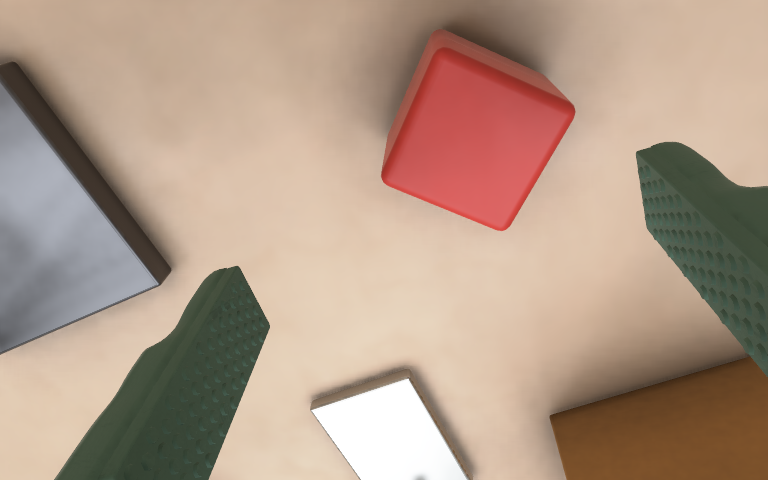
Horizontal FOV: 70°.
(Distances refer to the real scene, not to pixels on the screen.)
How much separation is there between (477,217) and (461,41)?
63 millimetres

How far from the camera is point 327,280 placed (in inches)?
10.53

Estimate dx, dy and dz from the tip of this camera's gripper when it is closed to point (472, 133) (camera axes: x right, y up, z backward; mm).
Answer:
(15, 37, -33)

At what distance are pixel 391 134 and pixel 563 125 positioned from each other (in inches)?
2.52

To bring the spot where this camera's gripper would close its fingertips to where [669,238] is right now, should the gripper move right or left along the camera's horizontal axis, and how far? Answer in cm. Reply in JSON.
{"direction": "right", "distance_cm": 5.0}

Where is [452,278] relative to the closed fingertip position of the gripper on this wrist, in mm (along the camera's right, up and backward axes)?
(19, -16, -117)

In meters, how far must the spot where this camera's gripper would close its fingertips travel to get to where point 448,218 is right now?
0.10

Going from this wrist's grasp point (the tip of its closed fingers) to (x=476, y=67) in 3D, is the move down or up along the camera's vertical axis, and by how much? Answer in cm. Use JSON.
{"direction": "up", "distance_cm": 5.5}

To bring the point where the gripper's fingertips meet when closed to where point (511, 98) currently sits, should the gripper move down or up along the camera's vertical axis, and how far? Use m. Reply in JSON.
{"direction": "up", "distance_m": 0.046}

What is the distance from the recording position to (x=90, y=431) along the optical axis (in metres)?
0.10

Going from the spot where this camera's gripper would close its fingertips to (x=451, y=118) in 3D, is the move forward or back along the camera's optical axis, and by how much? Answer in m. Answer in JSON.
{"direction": "forward", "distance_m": 0.031}

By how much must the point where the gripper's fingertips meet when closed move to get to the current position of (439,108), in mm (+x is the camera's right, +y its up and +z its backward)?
(4, 44, -30)

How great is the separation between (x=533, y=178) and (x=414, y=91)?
0.05 meters

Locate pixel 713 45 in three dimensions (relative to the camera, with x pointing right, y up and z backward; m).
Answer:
(0.124, 0.073, -0.208)

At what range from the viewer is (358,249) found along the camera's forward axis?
0.26 metres

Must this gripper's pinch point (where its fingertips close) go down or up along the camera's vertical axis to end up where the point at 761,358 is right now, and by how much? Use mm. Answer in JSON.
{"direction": "down", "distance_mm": 17}

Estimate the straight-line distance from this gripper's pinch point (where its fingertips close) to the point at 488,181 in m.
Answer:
0.05

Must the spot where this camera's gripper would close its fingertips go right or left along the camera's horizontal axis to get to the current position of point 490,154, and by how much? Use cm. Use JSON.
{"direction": "right", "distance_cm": 2.2}

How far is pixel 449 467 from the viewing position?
1.022 feet

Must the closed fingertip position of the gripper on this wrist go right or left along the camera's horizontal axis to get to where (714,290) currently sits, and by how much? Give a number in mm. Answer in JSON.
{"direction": "right", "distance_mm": 49}
